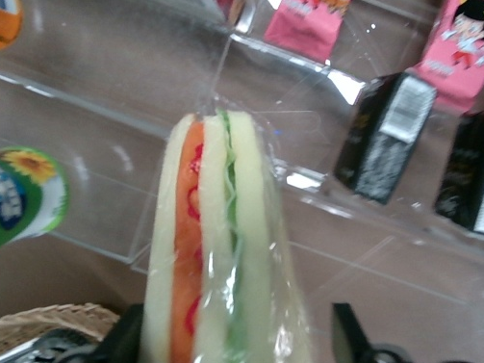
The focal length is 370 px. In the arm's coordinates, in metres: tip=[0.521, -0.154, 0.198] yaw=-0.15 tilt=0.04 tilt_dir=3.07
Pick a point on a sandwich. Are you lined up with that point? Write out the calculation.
Sandwich: at (225, 340)
Spot straight below the gripper: (243, 311)
Error right in the image ≈ -0.004 m
Error up in the image ≈ 0.004 m
Image right, in the arm's axes = (cos(yaw), sin(yaw)) = (cos(-0.15), sin(-0.15)) = (0.989, -0.149)
Image up, in the arm's axes = (-sin(yaw), cos(yaw)) = (0.149, 0.989)
Move = error right · image right + error up · image up = -0.004 · (0.989, -0.149) + 0.004 · (0.149, 0.989) = (-0.003, 0.005) m
New position = tip + move = (0.521, -0.154) + (-0.003, 0.005) = (0.518, -0.149) m
Distance to move = √((-0.003)² + 0.005²) = 0.006 m
Lined up (within 0.02 m)? 0.006 < 0.02, so yes
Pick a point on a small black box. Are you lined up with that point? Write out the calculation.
Small black box: at (395, 104)
Spot straight below the gripper: (243, 311)
Error right in the image ≈ 0.080 m
Error up in the image ≈ 0.089 m
Image right, in the arm's axes = (cos(yaw), sin(yaw)) = (cos(-0.15), sin(-0.15)) = (0.989, -0.149)
Image up, in the arm's axes = (-sin(yaw), cos(yaw)) = (0.149, 0.989)
Move = error right · image right + error up · image up = 0.080 · (0.989, -0.149) + 0.089 · (0.149, 0.989) = (0.092, 0.076) m
New position = tip + move = (0.521, -0.154) + (0.092, 0.076) = (0.613, -0.078) m
Distance to move = √(0.092² + 0.076²) = 0.119 m
Lined up (within 0.02 m)? 0.119 ≥ 0.02, so no
